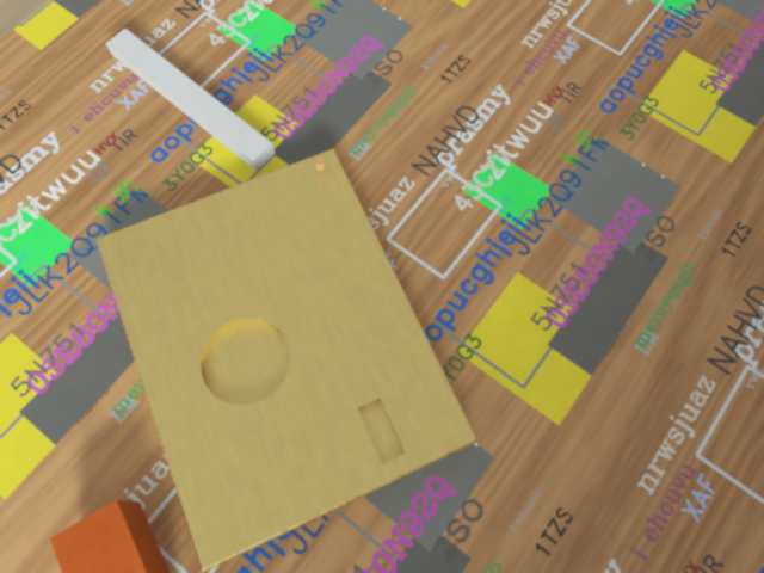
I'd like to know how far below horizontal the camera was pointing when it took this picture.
69°.
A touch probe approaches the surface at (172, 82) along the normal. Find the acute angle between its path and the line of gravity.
0°.
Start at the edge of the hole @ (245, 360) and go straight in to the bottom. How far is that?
0.6 cm.
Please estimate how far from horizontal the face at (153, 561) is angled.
90°.
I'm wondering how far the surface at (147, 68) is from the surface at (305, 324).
16.9 cm.
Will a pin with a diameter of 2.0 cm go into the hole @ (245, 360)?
Yes.
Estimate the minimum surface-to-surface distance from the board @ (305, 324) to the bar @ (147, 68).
1.2 cm.
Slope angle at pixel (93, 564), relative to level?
0°.
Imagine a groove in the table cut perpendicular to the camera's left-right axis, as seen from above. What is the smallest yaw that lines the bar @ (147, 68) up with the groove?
50°.
